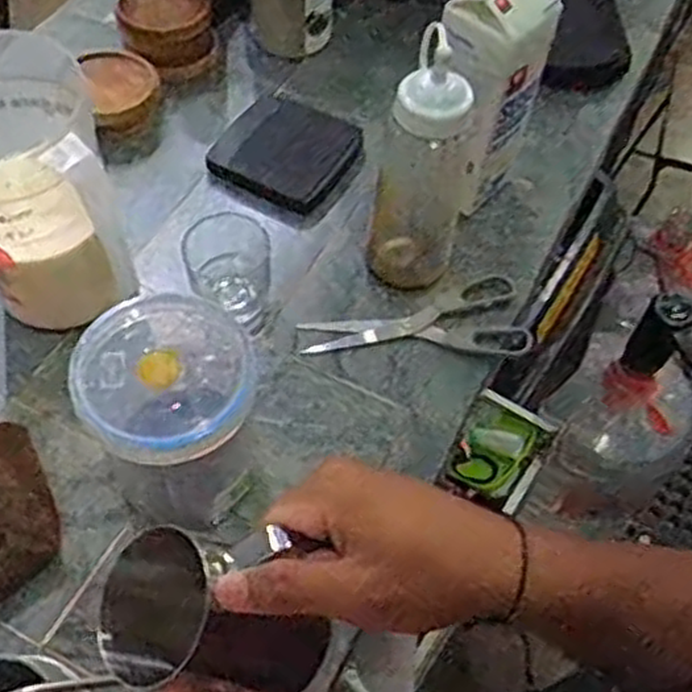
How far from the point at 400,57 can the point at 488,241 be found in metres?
0.283

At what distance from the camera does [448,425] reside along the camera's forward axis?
28.00 inches

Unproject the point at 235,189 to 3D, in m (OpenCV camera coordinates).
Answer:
(-0.110, -0.156, 0.842)

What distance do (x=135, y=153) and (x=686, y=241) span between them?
1105 millimetres

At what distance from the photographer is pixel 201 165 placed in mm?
853

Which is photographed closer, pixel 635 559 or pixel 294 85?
pixel 635 559

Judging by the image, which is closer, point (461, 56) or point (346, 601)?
point (346, 601)

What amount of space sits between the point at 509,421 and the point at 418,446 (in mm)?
279

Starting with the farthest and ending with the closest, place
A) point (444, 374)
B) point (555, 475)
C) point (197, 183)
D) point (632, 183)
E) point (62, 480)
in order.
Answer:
point (632, 183), point (555, 475), point (197, 183), point (444, 374), point (62, 480)

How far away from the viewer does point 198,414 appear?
52.2 cm

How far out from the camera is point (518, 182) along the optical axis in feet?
2.831

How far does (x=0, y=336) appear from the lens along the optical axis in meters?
0.737

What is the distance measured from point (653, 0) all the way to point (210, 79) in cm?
58.9

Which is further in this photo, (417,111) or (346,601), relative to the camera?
(417,111)

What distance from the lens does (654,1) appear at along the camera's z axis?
1100mm

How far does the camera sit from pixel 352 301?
2.532ft

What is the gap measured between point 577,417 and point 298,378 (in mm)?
811

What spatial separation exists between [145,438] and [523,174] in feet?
1.776

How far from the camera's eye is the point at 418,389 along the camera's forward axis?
729 mm

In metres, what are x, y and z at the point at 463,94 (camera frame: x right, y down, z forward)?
(0.087, -0.186, 0.630)

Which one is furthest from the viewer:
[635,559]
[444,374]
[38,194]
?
[444,374]

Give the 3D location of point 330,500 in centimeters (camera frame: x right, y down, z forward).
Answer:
(-0.7, 6.4, 34.9)

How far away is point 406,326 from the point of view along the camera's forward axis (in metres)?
0.759
